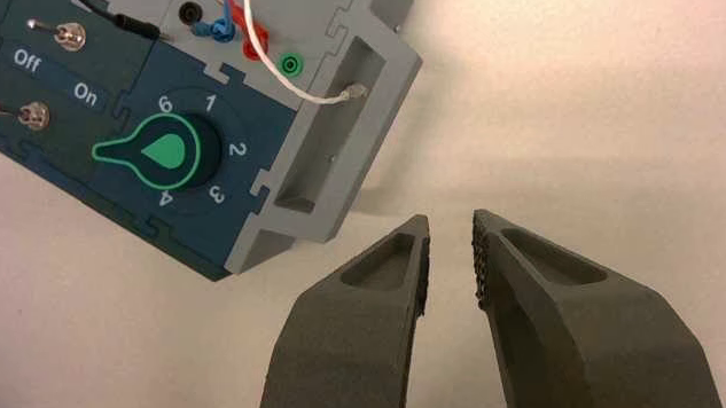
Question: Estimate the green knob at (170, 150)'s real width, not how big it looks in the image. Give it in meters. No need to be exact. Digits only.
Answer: 0.04

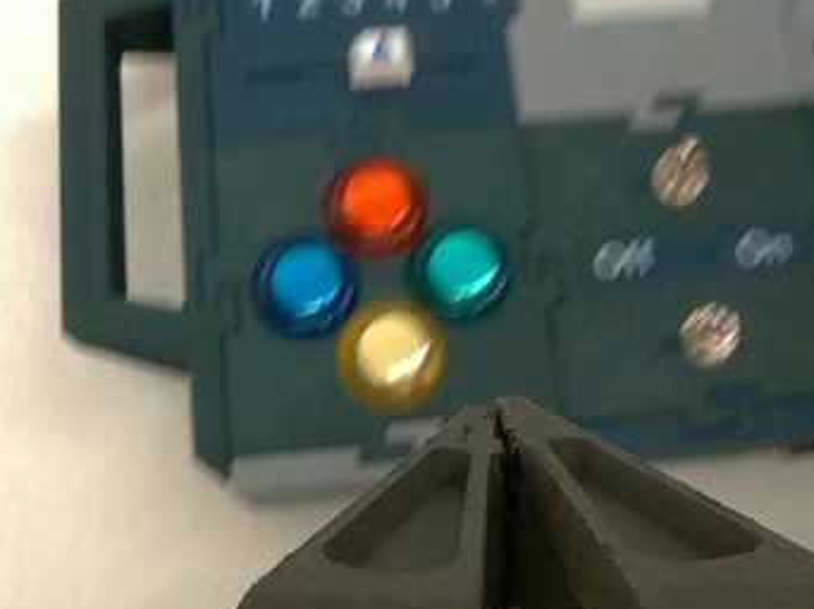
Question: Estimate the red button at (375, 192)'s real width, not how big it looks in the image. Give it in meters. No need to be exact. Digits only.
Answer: 0.03

